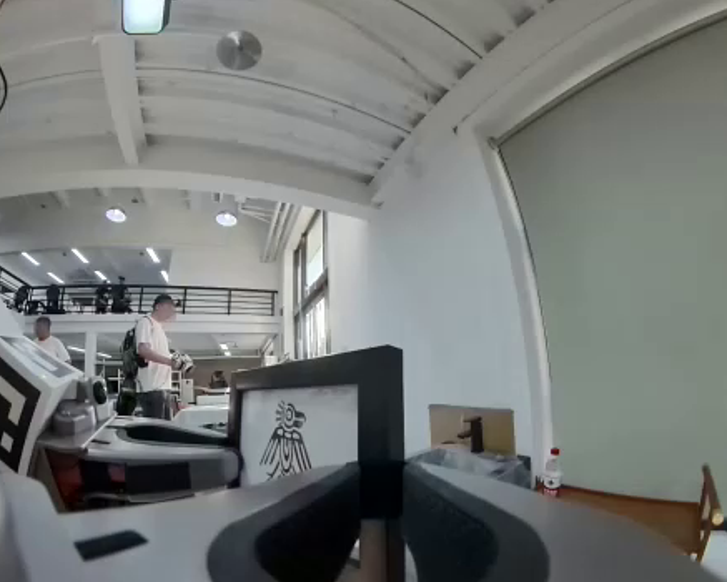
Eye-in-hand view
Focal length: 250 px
Question: I'm trying to tell which is farther from the camera, the point at (340, 140) or the point at (546, 273). Use a full sentence.
Answer: Comparing the point at (340, 140) with the point at (546, 273), the object at greater depth is the point at (340, 140).

Question: Distance of the point at (358, 305) relative to the point at (546, 273)? (in inches) Use a full sentence.
Answer: A string stretched from the point at (546, 273) to the point at (358, 305) would measure 72in.

Question: What's the depth to the point at (358, 305)? (in inches) Use a full sentence.
Answer: The camera is separated from the point at (358, 305) by 104in.

Question: How far from the camera would you say the point at (237, 441) is? (in inches) Use a full sentence.
Answer: Measured from the camera, the point at (237, 441) is 6in away.

Question: depth from camera for the point at (549, 130)
(in inches) Use a full sentence.
Answer: Seen from the camera, the point at (549, 130) lies at a depth of 46in.

Question: Which of the point at (553, 343) and the point at (534, 260) is the camera farther from? Use a full sentence.
Answer: When the point at (553, 343) and the point at (534, 260) are compared by camera distance, the farther is the point at (534, 260).

Question: How far do you reckon the point at (340, 140) is from the point at (237, 441)? (in inches) Use a full sentence.
Answer: The Euclidean distance from the point at (340, 140) to the point at (237, 441) measures 90in.

